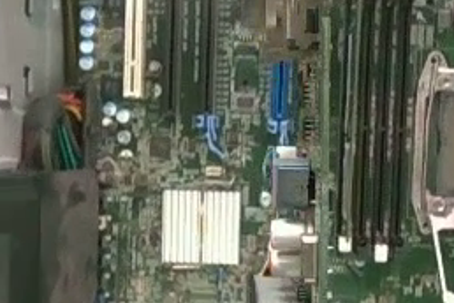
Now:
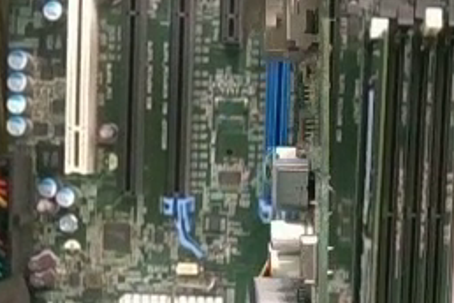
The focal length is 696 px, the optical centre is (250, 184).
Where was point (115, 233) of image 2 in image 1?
[159, 144]
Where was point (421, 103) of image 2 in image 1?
[388, 45]
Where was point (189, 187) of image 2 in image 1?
[215, 108]
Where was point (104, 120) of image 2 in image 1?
[152, 59]
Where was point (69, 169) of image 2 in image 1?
[126, 94]
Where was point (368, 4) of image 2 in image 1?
out of view
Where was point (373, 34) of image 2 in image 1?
out of view
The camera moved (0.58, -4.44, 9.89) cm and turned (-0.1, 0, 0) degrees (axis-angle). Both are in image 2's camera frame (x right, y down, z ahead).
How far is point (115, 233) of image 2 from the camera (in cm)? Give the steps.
Same point in image 1: (159, 144)
Lens distortion: small
Without the rotation = (159, 144) rotated by (0.1, 0, 0) degrees = (159, 143)
Parallax in y = 143 - 233 = -90 px
Pixels from centre = 143 - 184 = -41 px
Depth = (focal length · move down - pixels from centre · move ahead) / parallax = (696 · (-4.44) - (-41) · 9.89) / (-90) = (-3090.24 - (-405.49)) / (-90) = -2684.75 / (-90) = 29.8 cm
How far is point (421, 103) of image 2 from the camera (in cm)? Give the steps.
Same point in image 1: (388, 45)
Lens distortion: small
Without the rotation = (388, 45) rotated by (0.1, 0, 0) degrees = (388, 44)
Parallax in y = 44 - 103 = -59 px
Pixels from centre = 44 - 184 = -140 px
Depth = (focal length · move down - pixels from centre · move ahead) / parallax = (696 · (-4.44) - (-140) · 9.89) / (-59) = (-3090.24 - (-1384.6)) / (-59) = -1705.64 / (-59) = 28.9 cm
